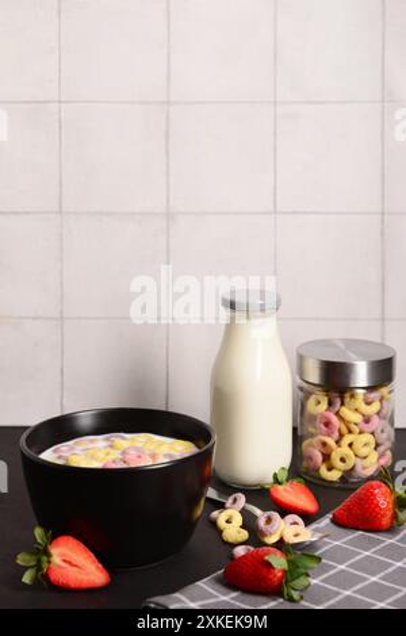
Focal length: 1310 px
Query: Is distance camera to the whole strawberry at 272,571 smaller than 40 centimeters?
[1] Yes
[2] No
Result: [2] No
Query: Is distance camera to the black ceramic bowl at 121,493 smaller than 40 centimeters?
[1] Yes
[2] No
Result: [2] No
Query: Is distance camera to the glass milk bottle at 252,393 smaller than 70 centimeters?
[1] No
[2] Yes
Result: [1] No
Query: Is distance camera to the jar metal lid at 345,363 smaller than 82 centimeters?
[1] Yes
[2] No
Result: [2] No
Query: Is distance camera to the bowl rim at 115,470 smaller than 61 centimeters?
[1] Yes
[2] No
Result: [2] No
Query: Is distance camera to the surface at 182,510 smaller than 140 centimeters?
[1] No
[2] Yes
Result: [2] Yes
